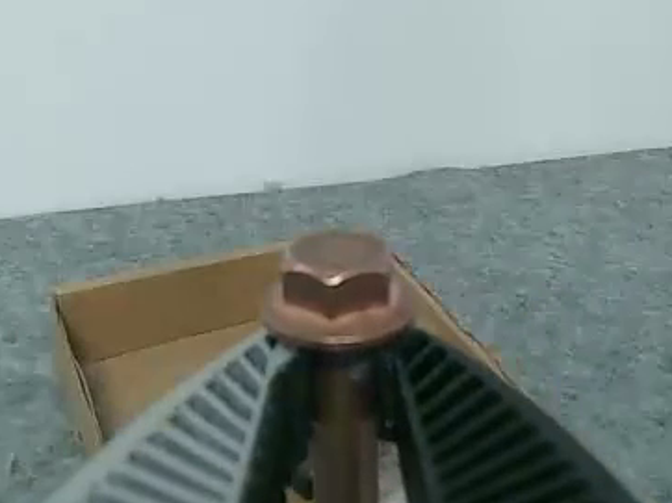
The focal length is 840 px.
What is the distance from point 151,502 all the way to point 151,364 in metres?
0.31

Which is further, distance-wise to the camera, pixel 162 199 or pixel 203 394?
pixel 162 199

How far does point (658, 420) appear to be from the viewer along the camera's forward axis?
1.320 ft

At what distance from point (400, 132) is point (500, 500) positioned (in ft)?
1.63

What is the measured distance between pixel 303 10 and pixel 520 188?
19.0 centimetres

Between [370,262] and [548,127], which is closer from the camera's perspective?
[370,262]

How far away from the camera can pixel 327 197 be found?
1.749ft

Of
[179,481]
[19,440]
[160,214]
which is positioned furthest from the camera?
[160,214]

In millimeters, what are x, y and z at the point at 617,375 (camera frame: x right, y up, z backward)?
(145, -64, -426)

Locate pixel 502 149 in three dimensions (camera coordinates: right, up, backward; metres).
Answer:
(0.123, 0.076, -0.611)

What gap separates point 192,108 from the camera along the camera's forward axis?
0.50m

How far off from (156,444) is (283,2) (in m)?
0.42

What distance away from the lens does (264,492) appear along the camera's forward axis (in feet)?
0.31

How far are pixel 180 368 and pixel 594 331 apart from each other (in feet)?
0.72

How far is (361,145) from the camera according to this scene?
56.3 cm

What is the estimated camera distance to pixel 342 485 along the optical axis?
12.9 cm

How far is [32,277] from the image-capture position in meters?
0.43

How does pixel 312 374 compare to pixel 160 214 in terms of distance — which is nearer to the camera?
pixel 312 374

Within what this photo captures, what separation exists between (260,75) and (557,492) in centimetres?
44.7

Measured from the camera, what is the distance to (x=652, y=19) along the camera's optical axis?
58.9 centimetres

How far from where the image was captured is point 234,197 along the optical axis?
0.52 metres

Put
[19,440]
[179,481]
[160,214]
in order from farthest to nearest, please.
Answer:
[160,214] > [19,440] > [179,481]

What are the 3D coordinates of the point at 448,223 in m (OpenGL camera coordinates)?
(0.071, 0.017, -0.523)
